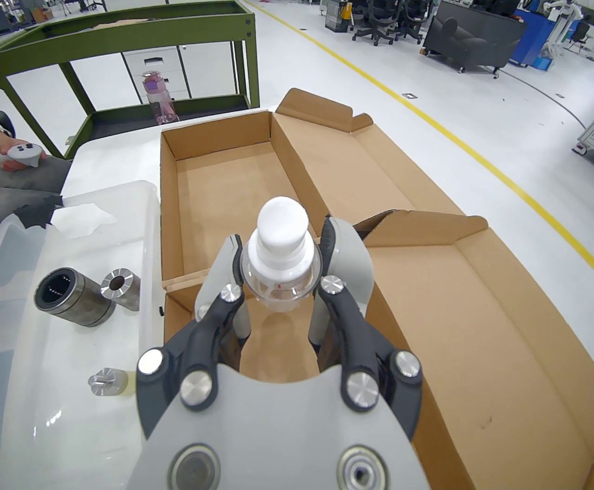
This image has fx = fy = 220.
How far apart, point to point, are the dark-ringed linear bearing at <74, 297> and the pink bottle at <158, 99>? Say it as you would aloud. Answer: Seventy-five centimetres
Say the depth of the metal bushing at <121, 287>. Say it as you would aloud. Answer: Twenty-five centimetres
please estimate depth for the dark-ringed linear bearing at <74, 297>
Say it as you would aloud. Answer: Twenty-three centimetres
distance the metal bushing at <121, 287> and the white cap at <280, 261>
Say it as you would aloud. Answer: Twenty-six centimetres
